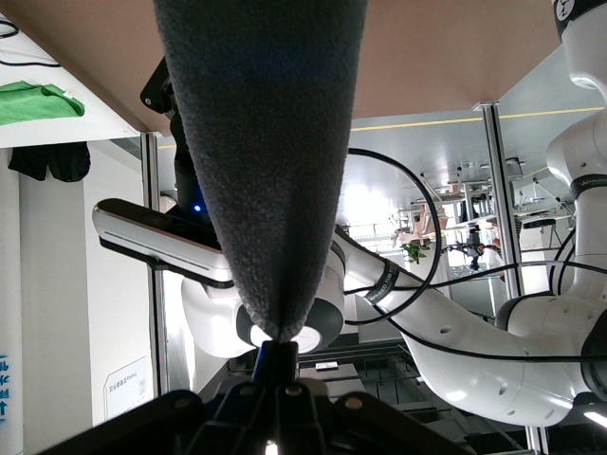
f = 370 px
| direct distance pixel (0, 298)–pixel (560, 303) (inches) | 104.5 |
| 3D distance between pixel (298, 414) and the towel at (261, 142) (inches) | 3.4 |
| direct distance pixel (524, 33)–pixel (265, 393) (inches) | 40.4 |
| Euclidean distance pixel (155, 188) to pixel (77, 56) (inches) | 18.6 |
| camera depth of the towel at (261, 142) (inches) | 5.0 |
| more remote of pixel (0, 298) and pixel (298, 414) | pixel (0, 298) |
